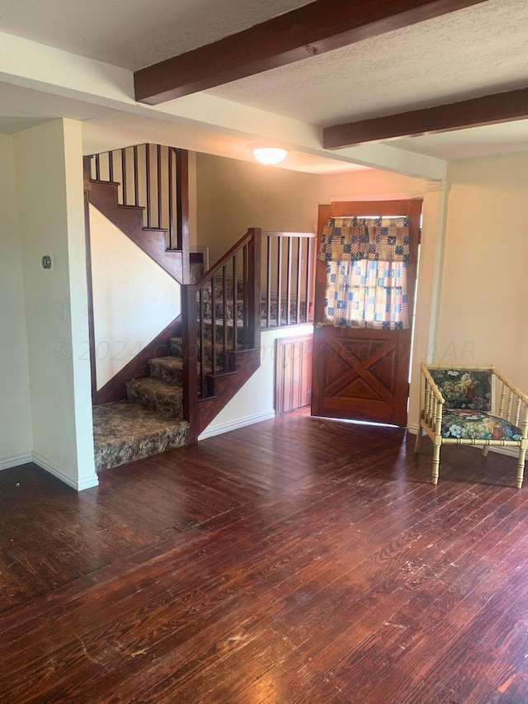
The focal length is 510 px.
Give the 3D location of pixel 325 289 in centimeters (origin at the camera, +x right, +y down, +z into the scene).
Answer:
(60, -61, 493)

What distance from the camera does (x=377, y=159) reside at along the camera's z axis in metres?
3.77

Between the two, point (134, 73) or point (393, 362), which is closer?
point (134, 73)

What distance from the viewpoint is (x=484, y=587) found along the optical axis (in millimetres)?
2510

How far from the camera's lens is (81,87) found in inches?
86.7

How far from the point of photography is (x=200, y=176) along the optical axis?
263 inches

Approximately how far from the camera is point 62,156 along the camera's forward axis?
10.1 ft

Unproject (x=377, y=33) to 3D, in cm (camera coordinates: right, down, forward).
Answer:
(36, -102, 163)

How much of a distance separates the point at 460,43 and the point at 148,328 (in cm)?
376

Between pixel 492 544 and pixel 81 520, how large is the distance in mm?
2429

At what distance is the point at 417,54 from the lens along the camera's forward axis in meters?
2.07

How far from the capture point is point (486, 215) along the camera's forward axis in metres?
4.16

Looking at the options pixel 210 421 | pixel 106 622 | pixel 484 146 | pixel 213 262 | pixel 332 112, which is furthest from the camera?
pixel 213 262

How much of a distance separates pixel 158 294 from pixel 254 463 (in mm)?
2054

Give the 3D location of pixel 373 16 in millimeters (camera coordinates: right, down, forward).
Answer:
(333, -1020, 1541)

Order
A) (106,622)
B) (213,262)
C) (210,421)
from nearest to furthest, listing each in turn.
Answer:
(106,622), (210,421), (213,262)

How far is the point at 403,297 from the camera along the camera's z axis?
4641mm

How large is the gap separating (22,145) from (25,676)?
10.1 feet

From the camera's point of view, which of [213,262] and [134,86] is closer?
[134,86]

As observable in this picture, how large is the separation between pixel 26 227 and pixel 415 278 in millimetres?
3218

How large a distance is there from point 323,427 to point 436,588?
246cm

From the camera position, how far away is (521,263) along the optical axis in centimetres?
400

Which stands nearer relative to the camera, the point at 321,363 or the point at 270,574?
the point at 270,574
